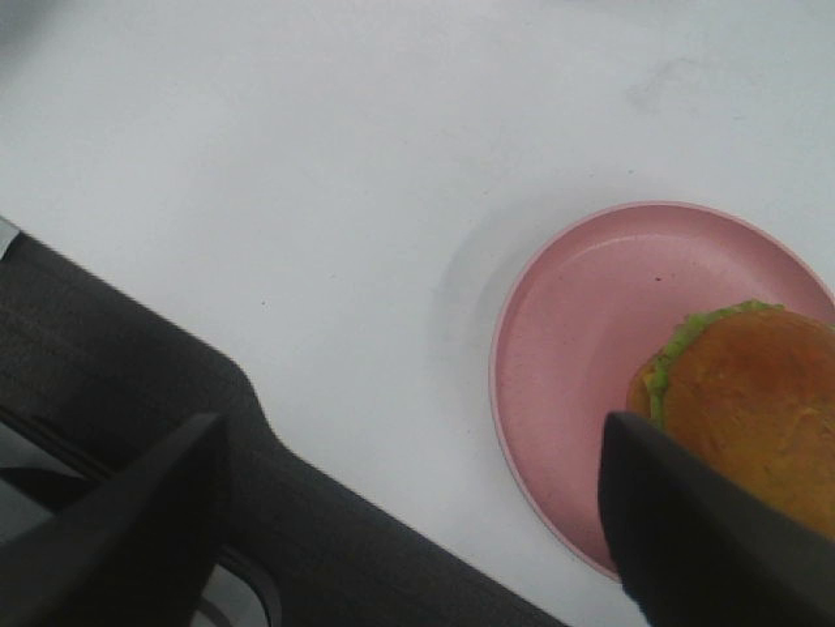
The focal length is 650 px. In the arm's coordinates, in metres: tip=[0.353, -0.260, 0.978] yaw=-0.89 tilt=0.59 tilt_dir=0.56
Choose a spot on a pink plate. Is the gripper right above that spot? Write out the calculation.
Pink plate: pixel (589, 327)
Spot straight below the gripper: (372, 440)
Error right in the image ≈ 0.122 m
Error up in the image ≈ 0.063 m
Image right, in the arm's axes = (cos(yaw), sin(yaw)) = (cos(-0.89), sin(-0.89)) = (0.629, -0.777)
Image up, in the arm's axes = (-sin(yaw), cos(yaw)) = (0.777, 0.629)
Move = error right * image right + error up * image up = 0.122 * (0.629, -0.777) + 0.063 * (0.777, 0.629) = (0.126, -0.055) m
Goal = tip + move = (0.353, -0.260) + (0.126, -0.055) = (0.479, -0.315) m
Length of the move = sqrt(0.126^2 + (-0.055)^2) = 0.137 m
Lined up (within 0.02 m)? 0.137 >= 0.02, so no
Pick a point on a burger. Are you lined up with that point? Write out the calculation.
Burger: pixel (740, 414)
Spot straight below the gripper: (372, 440)
Error right in the image ≈ 0.150 m
Error up in the image ≈ 0.012 m
Image right, in the arm's axes = (cos(yaw), sin(yaw)) = (cos(-0.89), sin(-0.89)) = (0.629, -0.777)
Image up, in the arm's axes = (-sin(yaw), cos(yaw)) = (0.777, 0.629)
Move = error right * image right + error up * image up = 0.150 * (0.629, -0.777) + 0.012 * (0.777, 0.629) = (0.104, -0.109) m
Goal = tip + move = (0.353, -0.260) + (0.104, -0.109) = (0.457, -0.369) m
Length of the move = sqrt(0.104^2 + (-0.109)^2) = 0.151 m
Lined up (within 0.02 m)? 0.151 >= 0.02, so no
